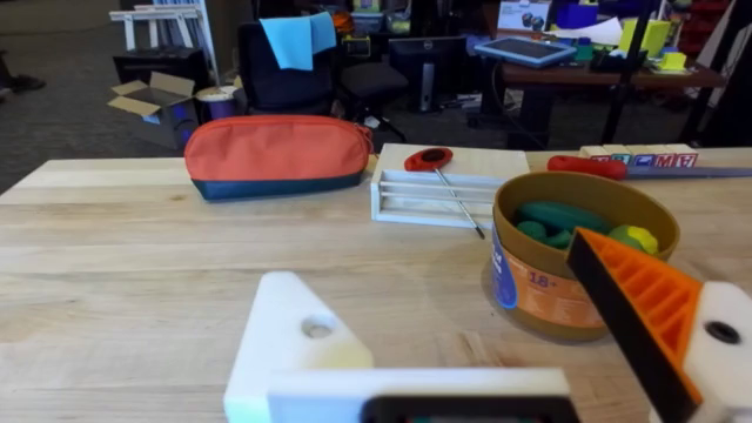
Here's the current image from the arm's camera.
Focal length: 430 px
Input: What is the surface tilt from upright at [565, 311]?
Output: 5 deg
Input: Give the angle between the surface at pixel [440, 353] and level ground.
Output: 0 deg
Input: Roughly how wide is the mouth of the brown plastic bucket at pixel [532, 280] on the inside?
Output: 129 mm
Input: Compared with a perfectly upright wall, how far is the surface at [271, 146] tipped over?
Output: 26 deg
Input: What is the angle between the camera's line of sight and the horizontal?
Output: 33 deg
